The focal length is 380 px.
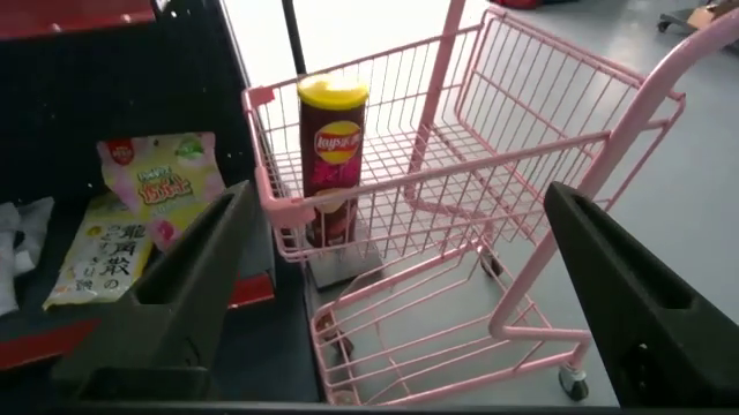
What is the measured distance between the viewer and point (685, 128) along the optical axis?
183.2 cm

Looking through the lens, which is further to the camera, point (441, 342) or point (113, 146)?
point (441, 342)

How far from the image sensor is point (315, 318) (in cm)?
96.4

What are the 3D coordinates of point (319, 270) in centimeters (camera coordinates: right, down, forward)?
(-14.8, 19.6, 117.9)

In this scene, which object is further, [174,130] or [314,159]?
[174,130]

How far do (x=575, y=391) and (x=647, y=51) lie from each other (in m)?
2.63

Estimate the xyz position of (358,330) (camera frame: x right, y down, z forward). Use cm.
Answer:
(-2.4, 36.3, 111.2)

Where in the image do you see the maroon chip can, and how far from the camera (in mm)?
(331, 150), 384 mm

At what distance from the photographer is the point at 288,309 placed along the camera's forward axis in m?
0.97

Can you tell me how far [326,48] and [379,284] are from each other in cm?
219.2

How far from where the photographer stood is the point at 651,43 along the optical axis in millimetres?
2669

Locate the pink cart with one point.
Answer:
(521, 156)

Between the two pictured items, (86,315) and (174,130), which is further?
(174,130)

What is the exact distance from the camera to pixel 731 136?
5.844 feet

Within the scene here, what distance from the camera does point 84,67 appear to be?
0.61m

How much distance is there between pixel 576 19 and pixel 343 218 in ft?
11.40

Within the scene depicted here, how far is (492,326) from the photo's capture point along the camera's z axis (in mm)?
652

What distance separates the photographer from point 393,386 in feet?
3.26

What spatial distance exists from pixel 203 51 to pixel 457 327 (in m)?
0.94
